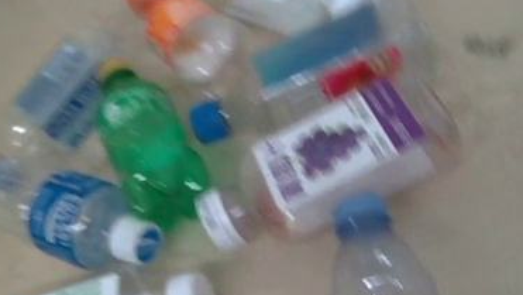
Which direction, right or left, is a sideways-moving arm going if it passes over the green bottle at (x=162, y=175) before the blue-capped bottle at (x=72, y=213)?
Left.

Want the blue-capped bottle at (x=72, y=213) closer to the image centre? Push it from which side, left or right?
Left.

